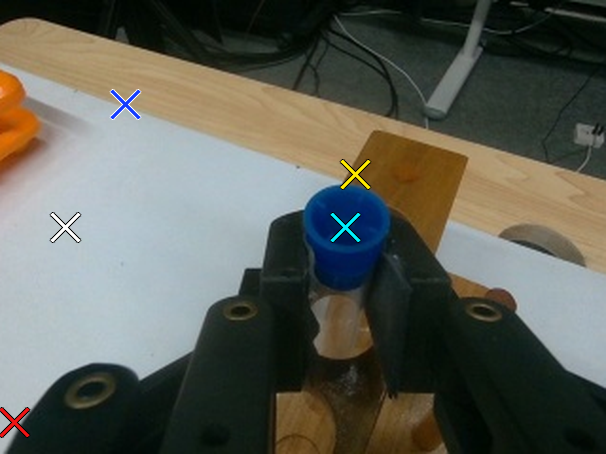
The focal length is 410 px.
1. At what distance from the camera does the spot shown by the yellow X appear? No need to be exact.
around 0.14 m
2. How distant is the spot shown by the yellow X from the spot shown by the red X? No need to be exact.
around 0.18 m
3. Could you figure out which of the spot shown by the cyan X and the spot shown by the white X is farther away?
the spot shown by the white X
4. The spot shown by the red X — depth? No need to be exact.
around 0.17 m
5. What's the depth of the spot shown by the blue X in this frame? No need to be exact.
around 0.34 m
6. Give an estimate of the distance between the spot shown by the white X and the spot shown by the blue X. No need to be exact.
around 0.15 m
